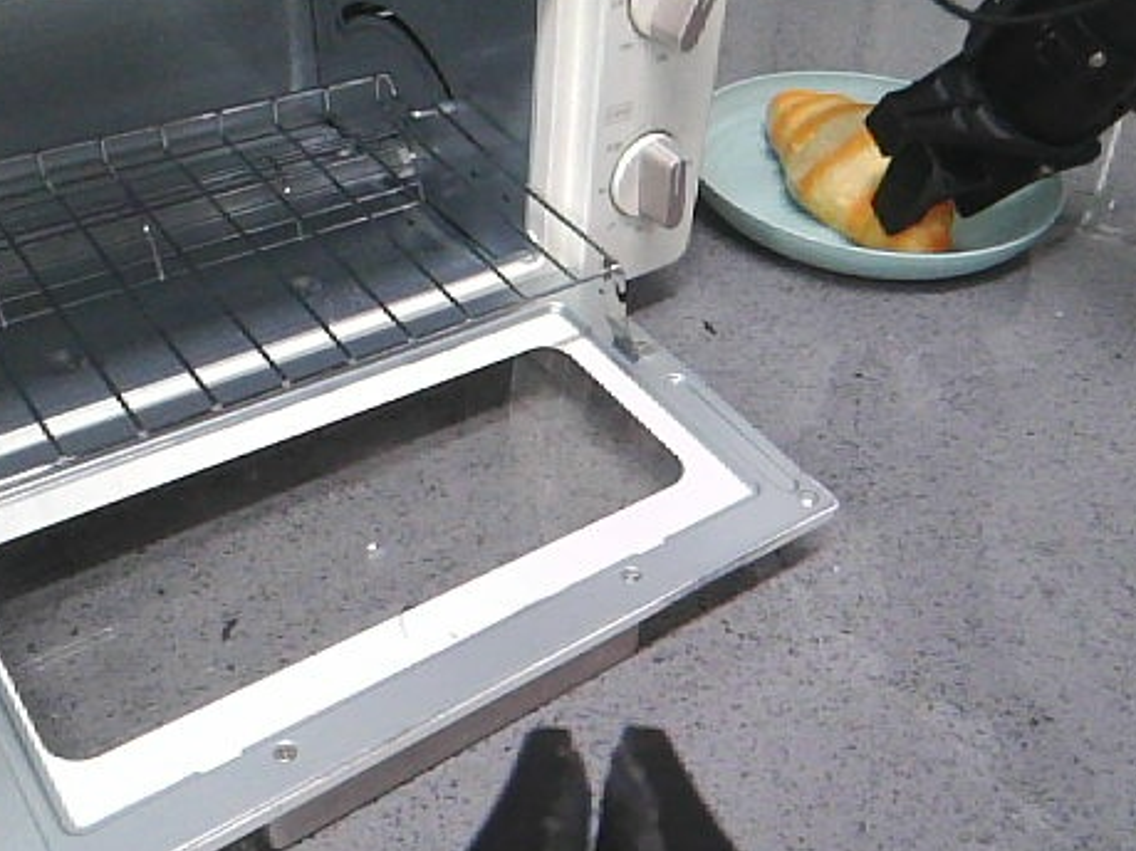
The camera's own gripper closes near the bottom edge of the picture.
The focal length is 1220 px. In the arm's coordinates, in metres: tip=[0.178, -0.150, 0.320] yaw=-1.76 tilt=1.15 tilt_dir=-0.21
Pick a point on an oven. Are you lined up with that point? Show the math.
Oven: at (238, 384)
Where the gripper would land, going straight down: below the image
Gap right in the image ≈ -0.113 m
Gap up in the image ≈ 0.269 m
Image right, in the arm's axes = (cos(yaw), sin(yaw)) = (cos(-1.76), sin(-1.76)) = (-0.188, -0.982)
Image up, in the arm's axes = (-sin(yaw), cos(yaw)) = (0.982, -0.188)
Move = gap right * image right + gap up * image up = -0.113 * (-0.188, -0.982) + 0.269 * (0.982, -0.188) = (0.285, 0.060) m
New position = tip + move = (0.178, -0.150) + (0.285, 0.060) = (0.463, -0.090) m
Distance to move = sqrt(0.285^2 + 0.060^2) = 0.291 m
Lined up (within 0.02 m)? 0.291 >= 0.02, so no
